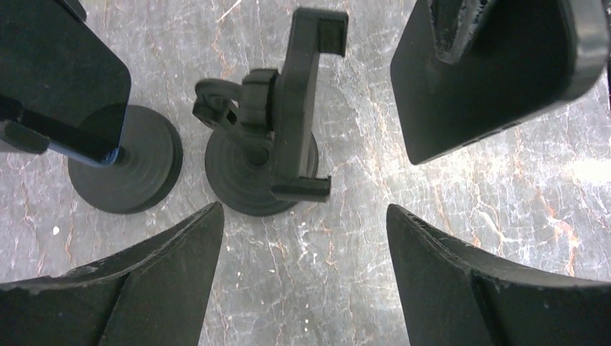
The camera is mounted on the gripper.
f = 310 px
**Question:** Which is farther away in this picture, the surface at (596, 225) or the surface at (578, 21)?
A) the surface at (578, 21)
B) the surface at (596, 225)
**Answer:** B) the surface at (596, 225)

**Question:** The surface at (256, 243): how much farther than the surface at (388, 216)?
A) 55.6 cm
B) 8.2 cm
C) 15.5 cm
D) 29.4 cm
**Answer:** C) 15.5 cm

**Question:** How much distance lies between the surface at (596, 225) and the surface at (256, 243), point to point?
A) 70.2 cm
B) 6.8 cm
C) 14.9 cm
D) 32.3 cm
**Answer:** D) 32.3 cm

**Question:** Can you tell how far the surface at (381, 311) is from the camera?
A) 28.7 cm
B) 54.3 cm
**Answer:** A) 28.7 cm

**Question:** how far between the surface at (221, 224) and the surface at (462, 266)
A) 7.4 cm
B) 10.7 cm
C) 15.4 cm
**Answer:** B) 10.7 cm

